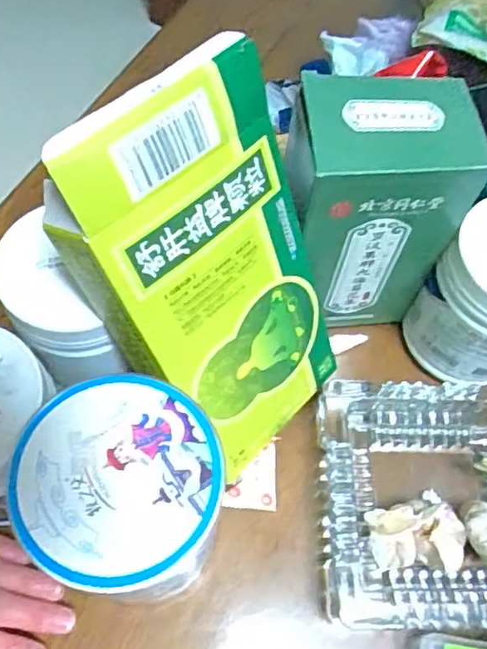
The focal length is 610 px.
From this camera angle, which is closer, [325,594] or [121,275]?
[121,275]

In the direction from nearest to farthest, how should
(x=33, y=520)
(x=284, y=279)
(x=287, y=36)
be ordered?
(x=33, y=520) < (x=284, y=279) < (x=287, y=36)

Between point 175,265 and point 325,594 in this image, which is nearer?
point 175,265

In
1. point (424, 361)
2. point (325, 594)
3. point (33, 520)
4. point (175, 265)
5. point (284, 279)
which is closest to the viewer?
point (33, 520)

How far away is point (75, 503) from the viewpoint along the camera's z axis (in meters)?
0.270

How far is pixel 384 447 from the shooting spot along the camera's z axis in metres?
0.424

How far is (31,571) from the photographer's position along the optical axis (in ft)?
1.199

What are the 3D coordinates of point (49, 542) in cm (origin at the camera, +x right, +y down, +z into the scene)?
(-8.4, 9.4, 26.2)

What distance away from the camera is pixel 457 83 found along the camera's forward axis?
34.2 cm

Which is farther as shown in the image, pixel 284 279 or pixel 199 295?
pixel 284 279

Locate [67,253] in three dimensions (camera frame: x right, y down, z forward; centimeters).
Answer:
(-8.2, -3.3, 28.5)

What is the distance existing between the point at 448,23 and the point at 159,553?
0.411 meters

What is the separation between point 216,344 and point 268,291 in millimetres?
43

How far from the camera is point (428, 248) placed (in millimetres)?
377

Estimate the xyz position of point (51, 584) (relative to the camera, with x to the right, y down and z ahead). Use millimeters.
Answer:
(-115, 156, 364)

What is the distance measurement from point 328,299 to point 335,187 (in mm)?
113

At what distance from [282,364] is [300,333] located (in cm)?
2.2

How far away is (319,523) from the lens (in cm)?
40.9

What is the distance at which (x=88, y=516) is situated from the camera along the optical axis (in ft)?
0.879

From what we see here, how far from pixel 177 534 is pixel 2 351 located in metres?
0.136

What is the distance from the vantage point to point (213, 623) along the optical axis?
37.2 centimetres

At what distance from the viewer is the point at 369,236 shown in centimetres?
35.7

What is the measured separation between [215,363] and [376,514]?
0.135 meters
